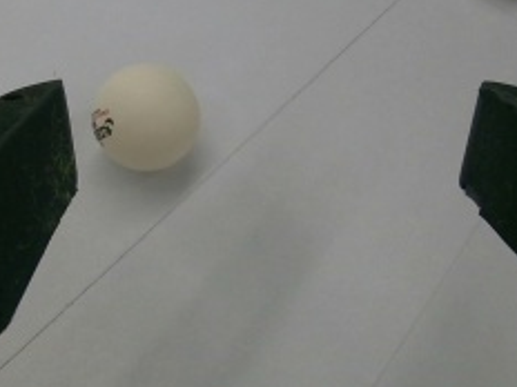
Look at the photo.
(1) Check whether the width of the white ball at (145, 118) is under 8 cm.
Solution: Yes
